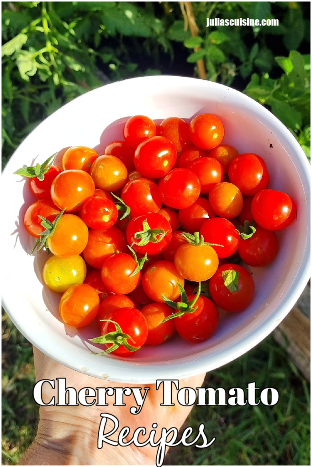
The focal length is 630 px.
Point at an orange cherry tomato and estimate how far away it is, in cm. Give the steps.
Position in the image: (79, 305)
Edges: (69, 325), (89, 285)
Apparent span = √((89 − 69)² + (325 − 285)²) = 45 px
Physical span ≈ 2.6 cm
Depth = focal length × physical span / apparent span = 630 × 2.6 / 45 = 36.4 cm
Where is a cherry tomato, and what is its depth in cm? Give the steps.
Position in the image: (198, 321)
Edges: (182, 338), (214, 303)
Apparent span = √((214 − 182)² + (338 − 303)²) = 47 px
Physical span ≈ 2.7 cm
Depth = focal length × physical span / apparent span = 630 × 2.7 / 47 = 36.2 cm
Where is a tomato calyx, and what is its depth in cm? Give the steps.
Position in the image: (114, 339)
Edges: (89, 339), (140, 347)
Apparent span = √((140 − 89)² + (347 − 339)²) = 52 px
Physical span ≈ 2.9 cm
Depth = focal length × physical span / apparent span = 630 × 2.9 / 52 = 35.1 cm
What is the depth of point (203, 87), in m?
0.389
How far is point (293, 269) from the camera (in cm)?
35.8
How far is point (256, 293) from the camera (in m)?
0.375
